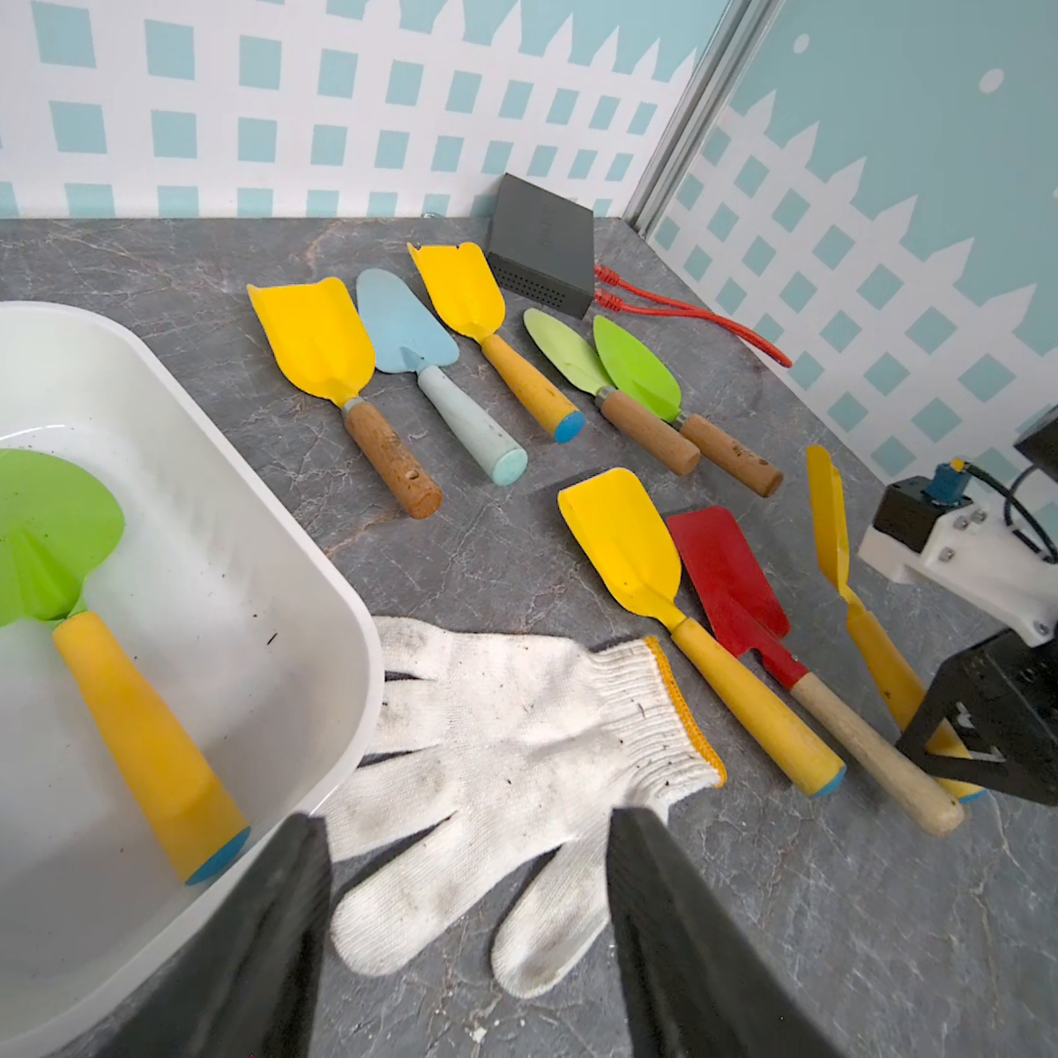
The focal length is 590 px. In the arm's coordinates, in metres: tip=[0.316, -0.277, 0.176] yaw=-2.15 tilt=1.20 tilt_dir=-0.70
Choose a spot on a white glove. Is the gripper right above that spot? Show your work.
White glove: at (520, 724)
Spot straight below the gripper: (327, 964)
Offset right in the picture ~ 0.078 m
Offset up in the picture ~ 0.091 m
Picture right, in the arm's axes = (cos(yaw), sin(yaw)) = (cos(-2.15), sin(-2.15)) = (-0.547, -0.837)
Picture up, in the arm's axes = (-sin(yaw), cos(yaw)) = (0.837, -0.547)
Move = offset right * picture right + offset up * picture up = 0.078 * (-0.547, -0.837) + 0.091 * (0.837, -0.547) = (0.034, -0.115) m
New position = tip + move = (0.316, -0.277) + (0.034, -0.115) = (0.350, -0.392) m
Length of the move = sqrt(0.034**2 + (-0.115)**2) = 0.120 m
Lined up (within 0.02 m)? 0.120 >= 0.02, so no
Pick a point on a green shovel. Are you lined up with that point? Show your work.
Green shovel: at (31, 536)
Spot straight below the gripper: (327, 964)
Offset right in the picture ~ -0.142 m
Offset up in the picture ~ 0.124 m
Picture right, in the arm's axes = (cos(yaw), sin(yaw)) = (cos(-2.15), sin(-2.15)) = (-0.547, -0.837)
Picture up, in the arm's axes = (-sin(yaw), cos(yaw)) = (0.837, -0.547)
Move = offset right * picture right + offset up * picture up = -0.142 * (-0.547, -0.837) + 0.124 * (0.837, -0.547) = (0.181, 0.051) m
New position = tip + move = (0.316, -0.277) + (0.181, 0.051) = (0.497, -0.226) m
Length of the move = sqrt(0.181**2 + 0.051**2) = 0.188 m
Lined up (within 0.02 m)? 0.188 >= 0.02, so no
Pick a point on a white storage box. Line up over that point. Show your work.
White storage box: at (320, 587)
Spot straight below the gripper: (327, 964)
Offset right in the picture ~ -0.027 m
Offset up in the picture ~ 0.107 m
Picture right, in the arm's axes = (cos(yaw), sin(yaw)) = (cos(-2.15), sin(-2.15)) = (-0.547, -0.837)
Picture up, in the arm's axes = (-sin(yaw), cos(yaw)) = (0.837, -0.547)
Move = offset right * picture right + offset up * picture up = -0.027 * (-0.547, -0.837) + 0.107 * (0.837, -0.547) = (0.104, -0.036) m
New position = tip + move = (0.316, -0.277) + (0.104, -0.036) = (0.420, -0.313) m
Length of the move = sqrt(0.104**2 + (-0.036)**2) = 0.110 m
Lined up already (within 0.02 m)? 0.110 >= 0.02, so no
